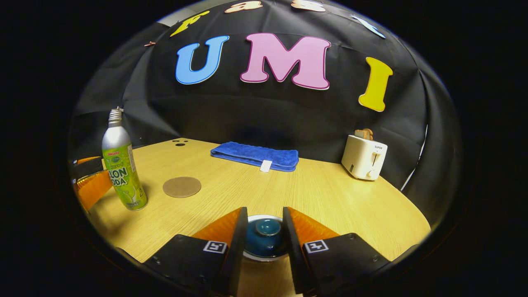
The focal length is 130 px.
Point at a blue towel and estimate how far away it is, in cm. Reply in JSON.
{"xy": [246, 154], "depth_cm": 57.7}
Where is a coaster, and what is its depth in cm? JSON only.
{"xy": [182, 187], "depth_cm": 26.3}
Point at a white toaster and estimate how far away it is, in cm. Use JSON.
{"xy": [365, 152], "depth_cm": 39.6}
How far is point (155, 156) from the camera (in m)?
0.420
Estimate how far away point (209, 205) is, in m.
0.226
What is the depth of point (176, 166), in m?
0.375
